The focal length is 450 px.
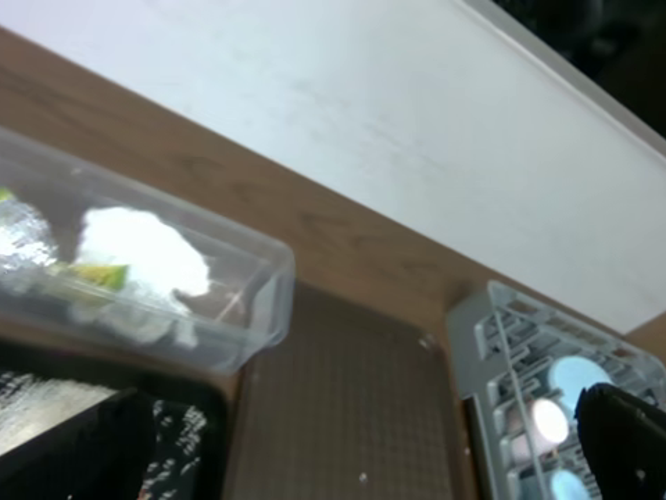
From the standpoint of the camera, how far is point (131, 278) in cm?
46.9

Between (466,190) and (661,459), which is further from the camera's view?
(466,190)

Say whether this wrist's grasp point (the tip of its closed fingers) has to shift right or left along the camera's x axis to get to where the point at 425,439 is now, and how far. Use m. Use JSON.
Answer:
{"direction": "right", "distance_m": 0.112}

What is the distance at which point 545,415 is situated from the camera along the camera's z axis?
55.1 centimetres

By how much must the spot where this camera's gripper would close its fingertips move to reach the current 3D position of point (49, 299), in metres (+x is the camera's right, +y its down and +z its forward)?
(-0.242, 0.007, 0.295)

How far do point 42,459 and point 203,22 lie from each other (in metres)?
0.674

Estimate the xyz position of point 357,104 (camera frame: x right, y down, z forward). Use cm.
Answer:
(3.9, -22.6, 70.1)

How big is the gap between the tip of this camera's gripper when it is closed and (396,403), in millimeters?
517

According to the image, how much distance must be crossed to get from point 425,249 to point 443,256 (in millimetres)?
45

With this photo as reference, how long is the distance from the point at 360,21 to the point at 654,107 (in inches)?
19.86

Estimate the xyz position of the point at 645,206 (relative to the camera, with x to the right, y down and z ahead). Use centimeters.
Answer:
(59.0, -8.3, 80.7)

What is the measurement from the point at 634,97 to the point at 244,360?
0.716m

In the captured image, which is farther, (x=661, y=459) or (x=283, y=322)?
(x=283, y=322)

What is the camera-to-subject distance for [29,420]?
1.230ft

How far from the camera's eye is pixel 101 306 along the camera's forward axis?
1.275 ft

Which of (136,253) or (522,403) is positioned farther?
(522,403)

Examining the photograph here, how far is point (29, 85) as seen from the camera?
0.608m

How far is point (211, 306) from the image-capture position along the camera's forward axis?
52.9 centimetres

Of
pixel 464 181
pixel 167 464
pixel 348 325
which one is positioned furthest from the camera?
pixel 464 181

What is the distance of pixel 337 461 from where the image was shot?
0.487 meters

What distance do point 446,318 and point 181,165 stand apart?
476 mm

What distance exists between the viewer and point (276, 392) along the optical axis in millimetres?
503

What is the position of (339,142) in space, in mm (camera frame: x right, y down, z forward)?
(11, -178, 748)

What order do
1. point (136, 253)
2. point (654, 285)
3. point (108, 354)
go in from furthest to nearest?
point (654, 285), point (136, 253), point (108, 354)

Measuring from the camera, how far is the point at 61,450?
71mm

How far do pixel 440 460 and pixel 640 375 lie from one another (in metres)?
0.567

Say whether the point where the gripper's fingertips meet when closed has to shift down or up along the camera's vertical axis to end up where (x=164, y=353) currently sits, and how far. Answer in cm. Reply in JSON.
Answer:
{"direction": "down", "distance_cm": 6.8}
